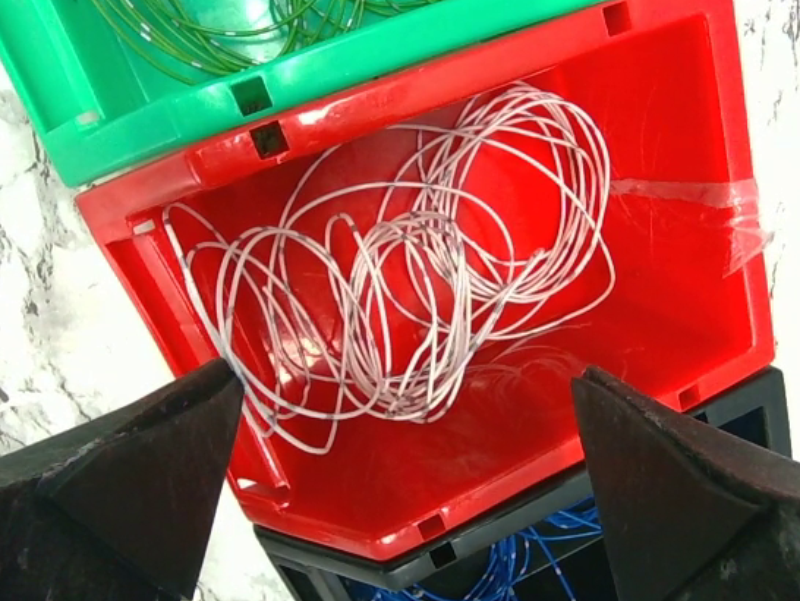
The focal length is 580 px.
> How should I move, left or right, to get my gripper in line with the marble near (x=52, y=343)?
left
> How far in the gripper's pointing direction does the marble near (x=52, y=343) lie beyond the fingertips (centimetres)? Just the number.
3.6
